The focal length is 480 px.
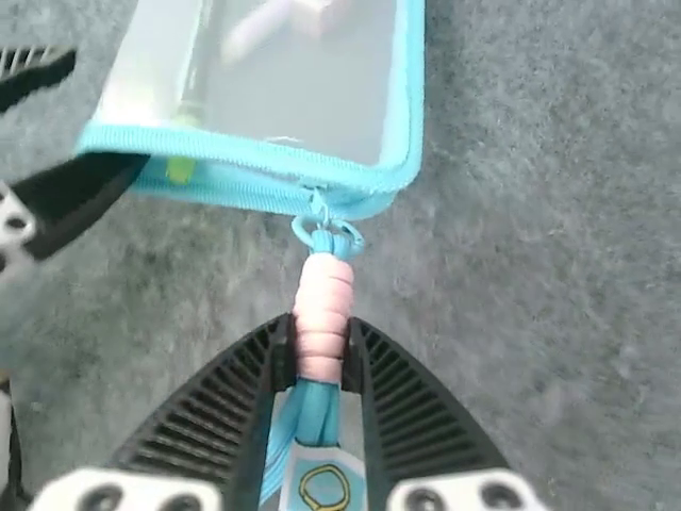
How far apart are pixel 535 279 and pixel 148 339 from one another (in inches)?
8.99

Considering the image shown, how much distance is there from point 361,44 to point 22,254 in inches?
7.13

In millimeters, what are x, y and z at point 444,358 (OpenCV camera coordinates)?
(55, 60, 282)

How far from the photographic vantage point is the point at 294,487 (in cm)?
12.5

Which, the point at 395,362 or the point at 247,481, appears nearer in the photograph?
the point at 247,481

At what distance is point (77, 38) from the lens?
27.6 centimetres

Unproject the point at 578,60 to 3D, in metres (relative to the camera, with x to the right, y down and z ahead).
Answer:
(0.137, -0.118, 0.289)

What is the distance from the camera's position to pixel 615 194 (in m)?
0.289

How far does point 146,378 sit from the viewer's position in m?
0.275

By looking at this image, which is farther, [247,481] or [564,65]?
[564,65]

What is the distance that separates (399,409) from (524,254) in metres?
0.212

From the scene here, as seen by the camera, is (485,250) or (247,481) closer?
(247,481)

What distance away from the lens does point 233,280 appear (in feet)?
0.911

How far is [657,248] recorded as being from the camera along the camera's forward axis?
0.290 m

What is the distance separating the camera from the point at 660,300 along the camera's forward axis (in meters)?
0.289

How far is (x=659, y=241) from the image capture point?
0.290 metres

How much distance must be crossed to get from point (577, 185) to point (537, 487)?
0.591 ft
